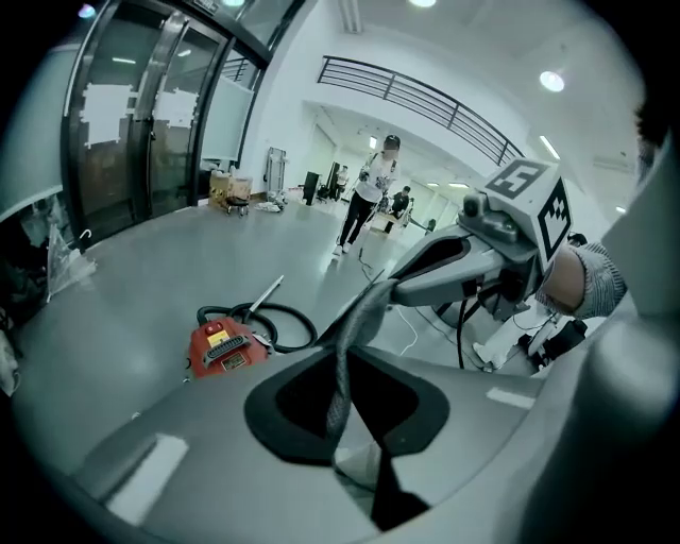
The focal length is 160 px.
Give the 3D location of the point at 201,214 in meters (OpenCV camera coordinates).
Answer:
(-1.948, -0.781, 1.766)

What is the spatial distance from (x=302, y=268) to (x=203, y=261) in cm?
92.2

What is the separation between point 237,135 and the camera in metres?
2.049

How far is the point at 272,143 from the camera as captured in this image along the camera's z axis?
2.718 metres

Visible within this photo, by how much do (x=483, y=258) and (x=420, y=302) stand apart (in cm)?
6.6

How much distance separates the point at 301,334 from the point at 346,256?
4.525ft

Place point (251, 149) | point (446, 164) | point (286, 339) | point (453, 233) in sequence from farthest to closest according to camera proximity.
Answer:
point (446, 164) > point (251, 149) > point (286, 339) > point (453, 233)

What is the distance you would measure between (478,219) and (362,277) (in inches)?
68.68

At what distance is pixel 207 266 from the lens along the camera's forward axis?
1131mm

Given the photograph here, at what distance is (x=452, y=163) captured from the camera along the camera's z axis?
323.2cm

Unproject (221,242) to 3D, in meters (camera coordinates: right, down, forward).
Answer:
(-1.242, -0.282, 1.443)

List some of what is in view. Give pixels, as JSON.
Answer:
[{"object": "person", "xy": [366, 202]}, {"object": "balcony railing", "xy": [425, 100]}]

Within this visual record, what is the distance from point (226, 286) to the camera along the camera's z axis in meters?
1.060

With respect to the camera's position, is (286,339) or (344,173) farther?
(344,173)

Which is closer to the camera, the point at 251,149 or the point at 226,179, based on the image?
the point at 226,179

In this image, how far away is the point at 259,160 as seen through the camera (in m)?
2.620

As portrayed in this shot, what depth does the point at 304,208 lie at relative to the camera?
3.561m

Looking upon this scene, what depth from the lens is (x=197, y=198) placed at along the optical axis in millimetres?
1860
